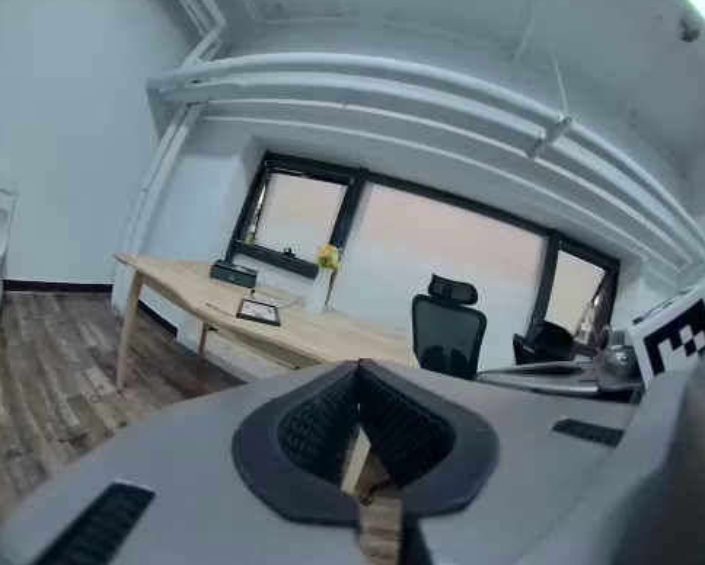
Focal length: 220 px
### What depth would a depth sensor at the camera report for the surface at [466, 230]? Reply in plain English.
Close to 1.58 metres.

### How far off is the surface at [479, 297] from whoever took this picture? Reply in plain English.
Depth: 1.58 metres.

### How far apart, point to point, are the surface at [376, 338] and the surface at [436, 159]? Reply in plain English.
The distance is about 1.22 metres.

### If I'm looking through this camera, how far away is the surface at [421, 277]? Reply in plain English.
Close to 1.63 metres.

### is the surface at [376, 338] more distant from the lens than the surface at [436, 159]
No.

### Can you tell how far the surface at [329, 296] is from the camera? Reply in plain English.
The camera is 1.71 metres from the surface at [329, 296].

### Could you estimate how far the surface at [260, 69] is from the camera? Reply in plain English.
It's about 0.91 metres away.

